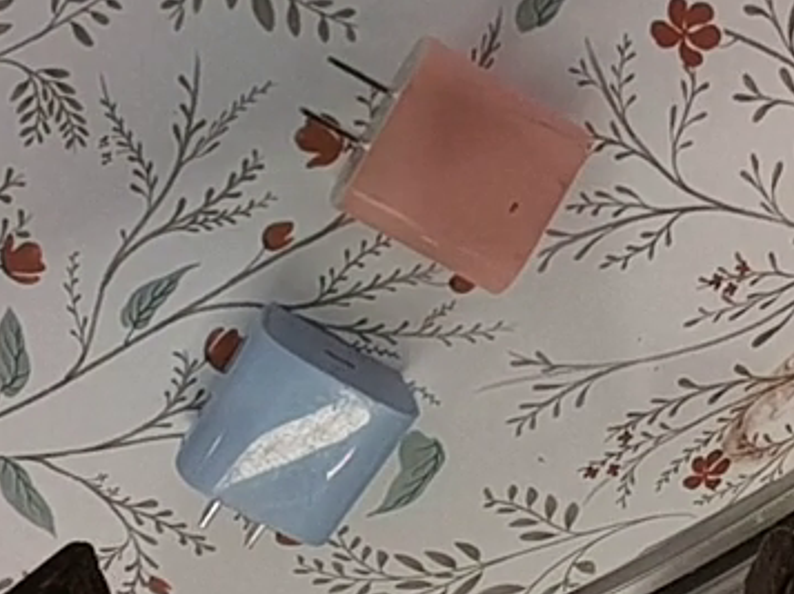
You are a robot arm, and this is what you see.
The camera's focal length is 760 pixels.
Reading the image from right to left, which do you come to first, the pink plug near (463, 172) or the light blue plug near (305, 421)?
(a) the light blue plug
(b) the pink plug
b

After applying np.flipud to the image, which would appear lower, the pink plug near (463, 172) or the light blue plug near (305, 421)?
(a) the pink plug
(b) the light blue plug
a

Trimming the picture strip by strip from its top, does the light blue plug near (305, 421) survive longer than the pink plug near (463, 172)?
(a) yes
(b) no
a

